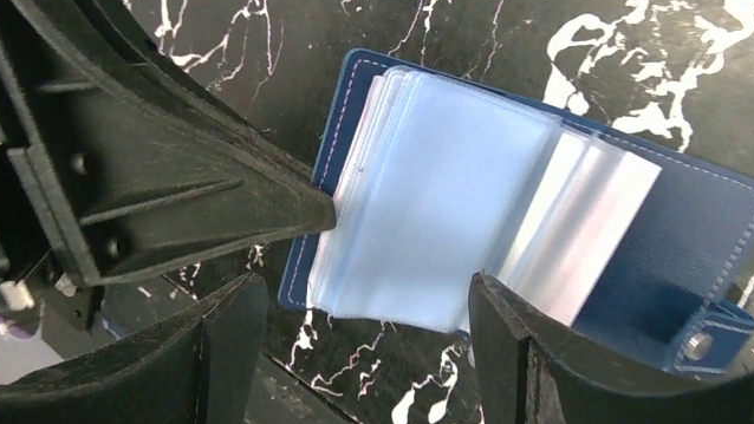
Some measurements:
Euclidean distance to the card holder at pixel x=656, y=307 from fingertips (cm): 9.9
